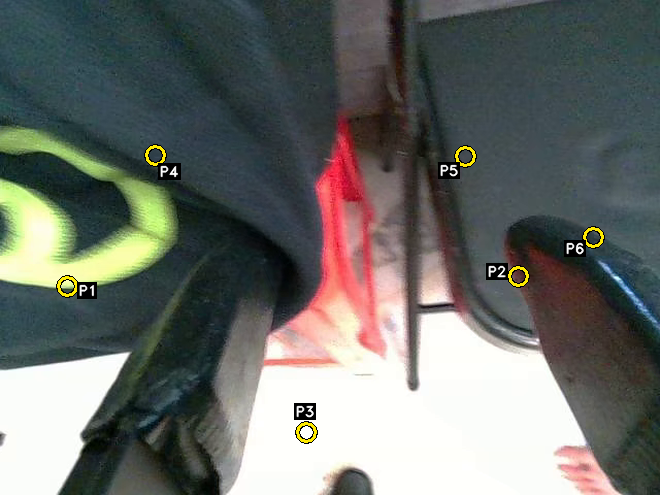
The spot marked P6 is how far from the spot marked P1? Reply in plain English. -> It's about 12.1 centimeters.
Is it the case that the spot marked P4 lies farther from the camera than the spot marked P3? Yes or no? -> No.
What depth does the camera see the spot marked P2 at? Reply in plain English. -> That's 10.1 centimeters.
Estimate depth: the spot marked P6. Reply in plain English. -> I'd estimate 7.9 centimeters.
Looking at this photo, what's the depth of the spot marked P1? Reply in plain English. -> Estimated at 10.6 centimeters.
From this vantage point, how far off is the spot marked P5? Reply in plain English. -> That's 40.5 centimeters.
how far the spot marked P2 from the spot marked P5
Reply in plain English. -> Around 33.0 centimeters.
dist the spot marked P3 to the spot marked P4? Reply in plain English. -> Around 69.1 centimeters.
